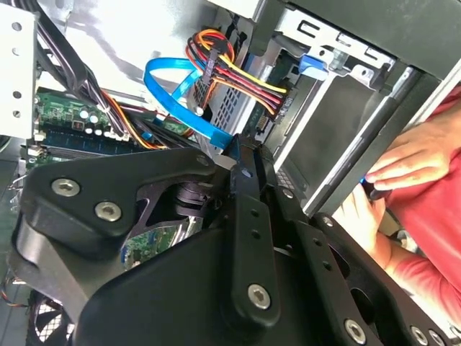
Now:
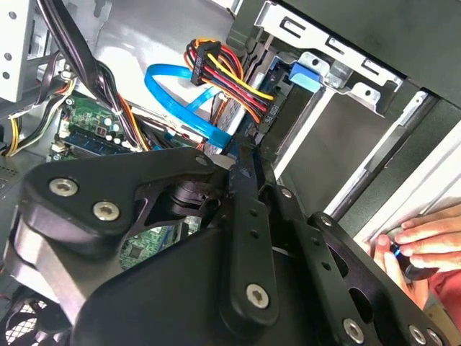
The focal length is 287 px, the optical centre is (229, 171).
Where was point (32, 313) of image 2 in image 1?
[55, 310]
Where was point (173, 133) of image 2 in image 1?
[162, 118]
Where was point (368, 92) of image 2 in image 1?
[364, 72]
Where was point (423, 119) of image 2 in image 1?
[410, 91]
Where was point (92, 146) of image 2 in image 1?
[74, 143]
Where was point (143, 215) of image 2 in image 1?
on the gripper
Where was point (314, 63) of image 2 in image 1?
[321, 54]
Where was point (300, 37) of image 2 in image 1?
[315, 36]
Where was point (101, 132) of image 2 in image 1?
[78, 126]
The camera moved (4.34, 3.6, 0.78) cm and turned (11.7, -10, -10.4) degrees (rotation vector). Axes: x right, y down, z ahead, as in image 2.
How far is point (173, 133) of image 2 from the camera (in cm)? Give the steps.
Match in image 1: (162, 118)
Lens distortion: small
Without the rotation = (162, 118) rotated by (-11.7, 10, 10.4) degrees = (219, 171)
Shift in x = 219 − 173 = 46 px
Pixels from centre = 219 − 229 = -10 px
Depth = (focal length × move right − pixels from centre × move ahead) ÷ shift = (287 × 4.34 − (-10) × 0.78) ÷ 46 = (1245.58 − (-7.8)) ÷ 46 = 1253.38 ÷ 46 = 27.2 cm
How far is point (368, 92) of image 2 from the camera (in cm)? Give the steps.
Match in image 1: (364, 72)
Lens distortion: small
Without the rotation = (364, 72) rotated by (-11.7, 10, 10.4) degrees = (436, 159)
Shift in x = 436 − 368 = 68 px
Pixels from centre = 436 − 229 = 207 px
Depth = (focal length × move right − pixels from centre × move ahead) ÷ shift = (287 × 4.34 − 207 × 0.78) ÷ 68 = (1245.58 − 161.46) ÷ 68 = 1084.12 ÷ 68 = 15.9 cm
